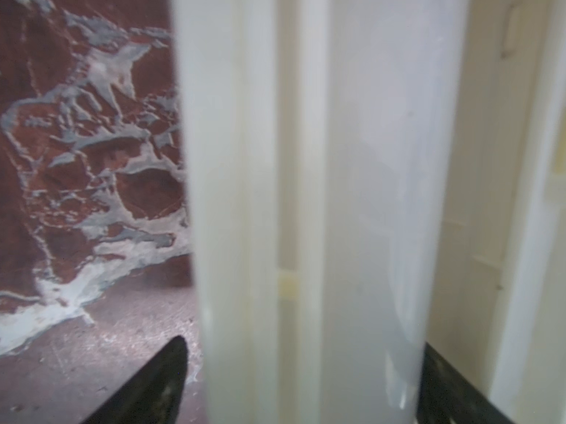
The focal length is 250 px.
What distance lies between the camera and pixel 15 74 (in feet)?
0.299

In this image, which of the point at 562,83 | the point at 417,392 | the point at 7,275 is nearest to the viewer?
the point at 562,83

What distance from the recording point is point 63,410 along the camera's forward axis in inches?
4.70

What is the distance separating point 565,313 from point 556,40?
0.233 ft

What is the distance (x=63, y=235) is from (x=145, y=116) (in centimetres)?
5.6

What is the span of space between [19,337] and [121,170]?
0.256ft

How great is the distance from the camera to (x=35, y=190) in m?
0.099

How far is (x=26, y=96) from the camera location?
3.66 inches

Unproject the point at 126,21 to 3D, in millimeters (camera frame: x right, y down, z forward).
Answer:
(-59, -67, 95)

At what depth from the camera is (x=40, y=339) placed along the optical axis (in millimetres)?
111

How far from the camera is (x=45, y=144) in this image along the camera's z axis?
9.7cm

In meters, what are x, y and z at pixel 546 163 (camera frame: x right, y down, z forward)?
(0.069, -0.012, 0.061)

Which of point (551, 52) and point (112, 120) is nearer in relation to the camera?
point (551, 52)

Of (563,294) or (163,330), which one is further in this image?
(163,330)

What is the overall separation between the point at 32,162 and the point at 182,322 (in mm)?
86

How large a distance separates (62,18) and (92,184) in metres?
0.055

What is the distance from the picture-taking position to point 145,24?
0.096 meters

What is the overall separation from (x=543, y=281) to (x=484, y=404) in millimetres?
39

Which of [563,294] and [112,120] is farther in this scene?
[112,120]

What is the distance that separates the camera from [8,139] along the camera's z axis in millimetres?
94

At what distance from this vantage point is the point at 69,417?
12.1 centimetres

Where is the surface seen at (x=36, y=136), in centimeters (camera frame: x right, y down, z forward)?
(-9.2, -2.6, 9.6)

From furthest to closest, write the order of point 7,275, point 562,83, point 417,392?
point 7,275 > point 417,392 > point 562,83
